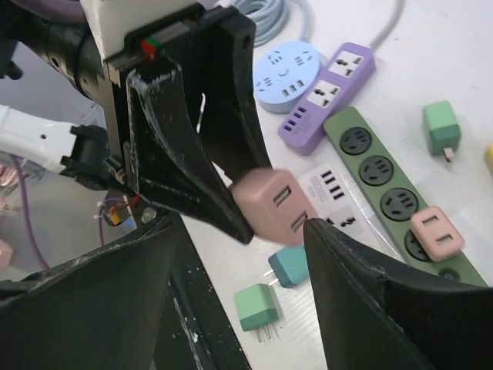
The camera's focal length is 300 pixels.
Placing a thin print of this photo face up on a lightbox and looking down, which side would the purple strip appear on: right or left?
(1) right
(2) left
(1) right
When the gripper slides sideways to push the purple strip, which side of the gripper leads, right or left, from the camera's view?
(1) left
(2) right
(2) right
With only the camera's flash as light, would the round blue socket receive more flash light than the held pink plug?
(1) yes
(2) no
(2) no
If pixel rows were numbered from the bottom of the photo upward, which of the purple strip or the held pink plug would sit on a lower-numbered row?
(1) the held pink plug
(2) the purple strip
(1) the held pink plug
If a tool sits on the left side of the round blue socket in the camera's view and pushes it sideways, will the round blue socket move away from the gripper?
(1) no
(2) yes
(2) yes
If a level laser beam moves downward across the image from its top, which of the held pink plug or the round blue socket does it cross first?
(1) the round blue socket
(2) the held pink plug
(1) the round blue socket
